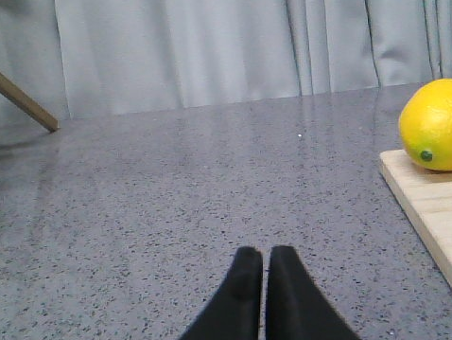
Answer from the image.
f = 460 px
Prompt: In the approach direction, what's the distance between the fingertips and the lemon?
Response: about 22 cm

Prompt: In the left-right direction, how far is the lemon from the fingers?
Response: 13 cm to the right

